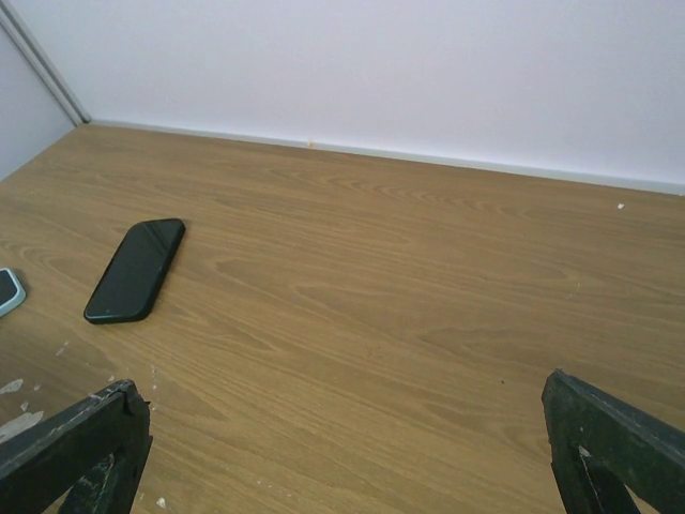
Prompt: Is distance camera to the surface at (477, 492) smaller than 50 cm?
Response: Yes

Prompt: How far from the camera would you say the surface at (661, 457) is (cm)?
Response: 6.0 cm

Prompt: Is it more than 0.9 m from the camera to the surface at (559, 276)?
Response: No

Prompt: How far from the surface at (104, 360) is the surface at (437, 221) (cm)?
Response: 37.3 cm

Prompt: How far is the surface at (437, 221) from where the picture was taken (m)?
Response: 0.458 m

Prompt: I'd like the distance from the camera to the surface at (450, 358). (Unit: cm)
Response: 34.9 cm

